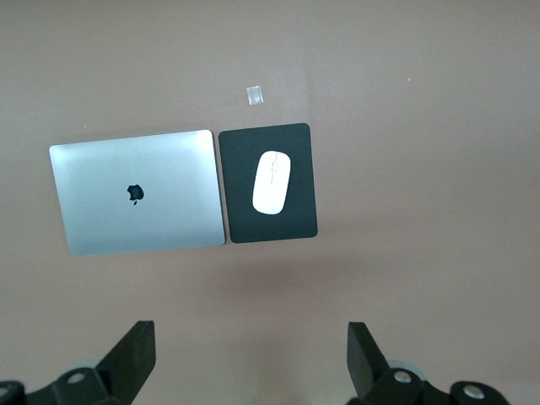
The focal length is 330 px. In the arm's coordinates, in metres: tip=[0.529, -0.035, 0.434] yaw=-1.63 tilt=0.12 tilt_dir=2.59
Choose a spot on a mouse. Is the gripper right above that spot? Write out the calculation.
Mouse: at (271, 186)
Going straight down, the gripper lands at: (280, 193)
Gap right in the picture ≈ -0.017 m
Gap up in the picture ≈ 0.014 m
Picture right, in the arm's axes = (cos(yaw), sin(yaw)) = (cos(-1.63), sin(-1.63)) = (-0.059, -0.998)
Picture up, in the arm's axes = (-sin(yaw), cos(yaw)) = (0.998, -0.059)
Move = gap right × picture right + gap up × picture up = -0.017 × (-0.059, -0.998) + 0.014 × (0.998, -0.059) = (0.015, 0.016) m
Goal = tip + move = (0.529, -0.035) + (0.015, 0.016) = (0.544, -0.019) m
Length of the move = √(0.015² + 0.016²) = 0.022 m
Lined up (within 0.02 m)? 0.022 ≥ 0.02, so no
